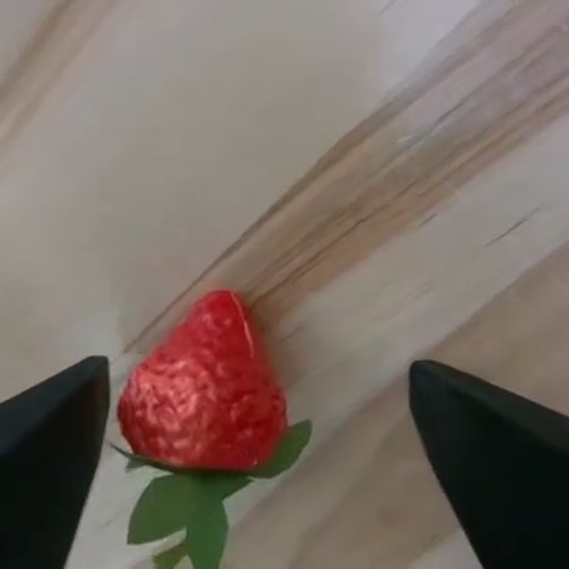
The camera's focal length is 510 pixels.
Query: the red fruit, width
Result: 0.031 meters
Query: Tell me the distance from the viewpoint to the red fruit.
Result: 0.090 meters
